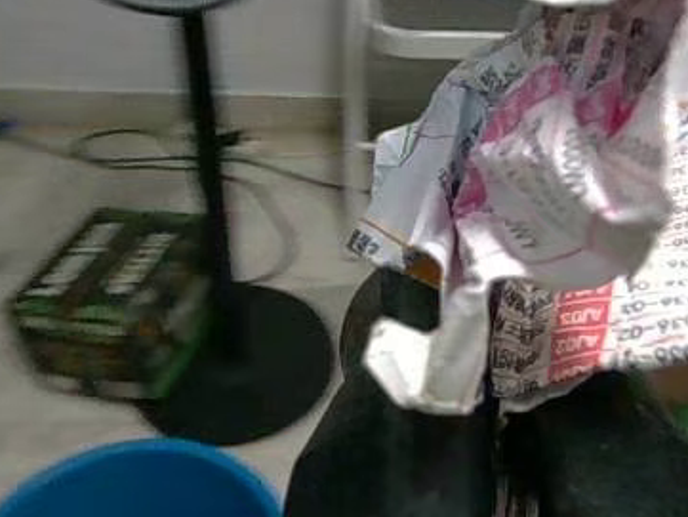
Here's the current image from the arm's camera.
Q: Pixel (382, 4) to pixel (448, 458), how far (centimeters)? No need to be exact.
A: Somewhere around 113 centimeters.
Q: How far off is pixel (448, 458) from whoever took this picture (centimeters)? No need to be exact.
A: Roughly 6 centimeters.
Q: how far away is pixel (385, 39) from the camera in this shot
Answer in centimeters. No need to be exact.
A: Estimated at 106 centimeters.
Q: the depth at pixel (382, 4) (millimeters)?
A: Around 1123 millimeters.
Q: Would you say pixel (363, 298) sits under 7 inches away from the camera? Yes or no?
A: Yes
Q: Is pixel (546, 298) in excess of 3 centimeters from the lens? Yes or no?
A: Yes
